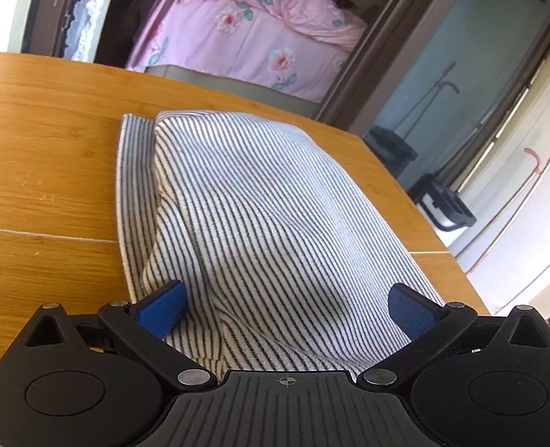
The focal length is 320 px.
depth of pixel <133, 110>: 27 cm
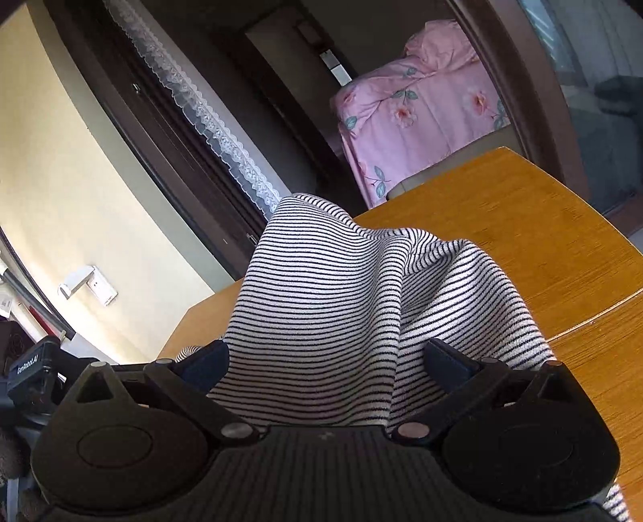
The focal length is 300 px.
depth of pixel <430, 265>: 16 cm
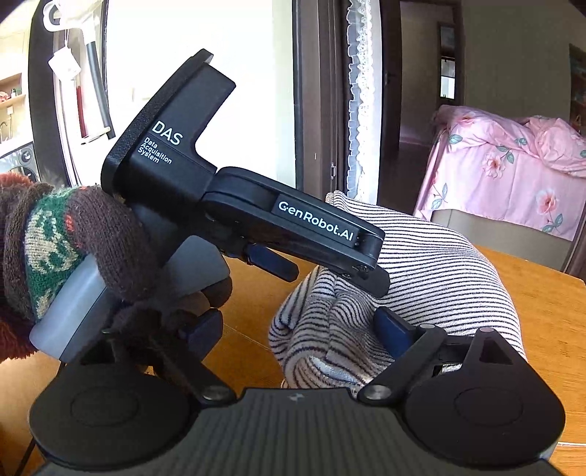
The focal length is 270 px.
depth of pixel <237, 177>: 12 cm
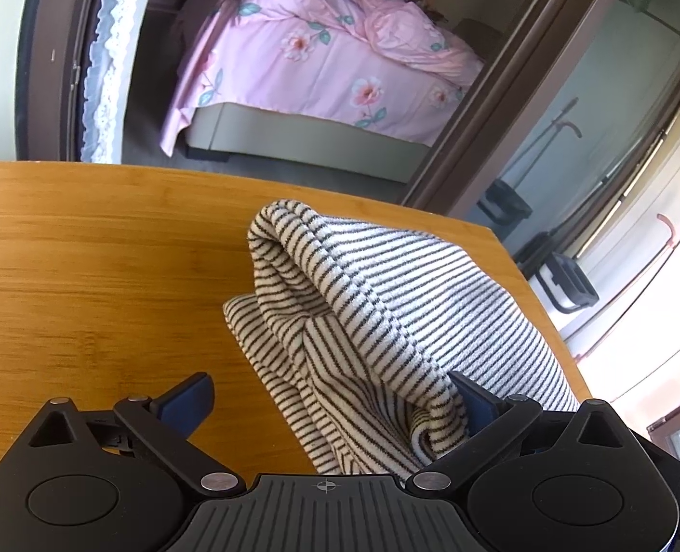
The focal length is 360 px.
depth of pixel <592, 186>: 114 cm
